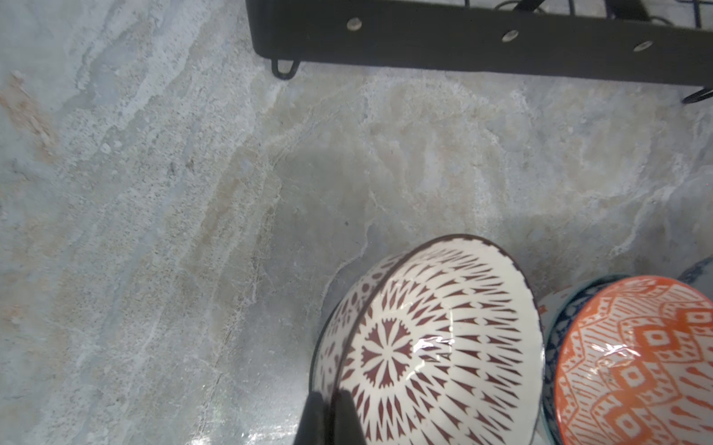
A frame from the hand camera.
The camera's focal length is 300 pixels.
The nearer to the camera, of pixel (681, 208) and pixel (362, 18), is pixel (362, 18).
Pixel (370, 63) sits 19.9 centimetres from the camera.
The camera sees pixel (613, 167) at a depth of 27.9 centimetres.
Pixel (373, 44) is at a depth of 18.1 centimetres.
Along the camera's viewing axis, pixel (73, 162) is 17.2 centimetres out.
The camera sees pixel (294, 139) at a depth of 21.0 centimetres.
